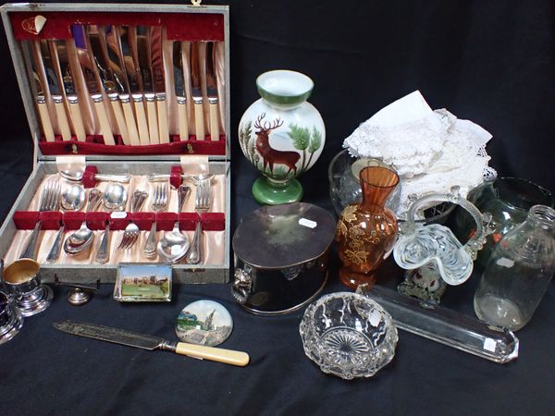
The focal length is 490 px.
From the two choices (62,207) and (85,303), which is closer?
(85,303)

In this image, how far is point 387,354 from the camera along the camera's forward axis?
28.4 inches

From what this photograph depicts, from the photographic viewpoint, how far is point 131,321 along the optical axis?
0.79 metres

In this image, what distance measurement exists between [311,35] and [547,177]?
535mm

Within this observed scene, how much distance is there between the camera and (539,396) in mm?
715

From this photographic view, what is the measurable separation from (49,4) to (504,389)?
3.32ft

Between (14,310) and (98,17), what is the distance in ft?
1.78

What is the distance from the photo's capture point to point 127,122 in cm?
103

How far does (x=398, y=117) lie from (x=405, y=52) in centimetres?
14

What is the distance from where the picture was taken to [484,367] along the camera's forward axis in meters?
0.75

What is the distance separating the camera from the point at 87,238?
0.88 metres

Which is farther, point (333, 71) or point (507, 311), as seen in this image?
point (333, 71)

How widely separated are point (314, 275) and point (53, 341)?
1.40ft

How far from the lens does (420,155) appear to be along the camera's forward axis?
2.95 ft

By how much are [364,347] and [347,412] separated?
11 cm

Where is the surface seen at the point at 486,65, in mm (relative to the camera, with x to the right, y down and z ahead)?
(411, -282, 958)

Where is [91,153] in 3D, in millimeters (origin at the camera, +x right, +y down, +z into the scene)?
(-402, -117, 1047)

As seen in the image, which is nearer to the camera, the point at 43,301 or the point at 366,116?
the point at 43,301

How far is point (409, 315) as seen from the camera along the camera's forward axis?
2.64 ft

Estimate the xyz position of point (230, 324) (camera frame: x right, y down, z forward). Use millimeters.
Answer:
(-76, 188, 788)

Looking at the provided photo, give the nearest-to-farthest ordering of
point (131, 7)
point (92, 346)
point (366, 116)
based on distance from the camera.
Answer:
1. point (92, 346)
2. point (131, 7)
3. point (366, 116)

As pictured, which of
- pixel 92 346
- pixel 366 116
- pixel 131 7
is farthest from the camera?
pixel 366 116

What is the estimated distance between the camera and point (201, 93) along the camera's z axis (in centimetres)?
100
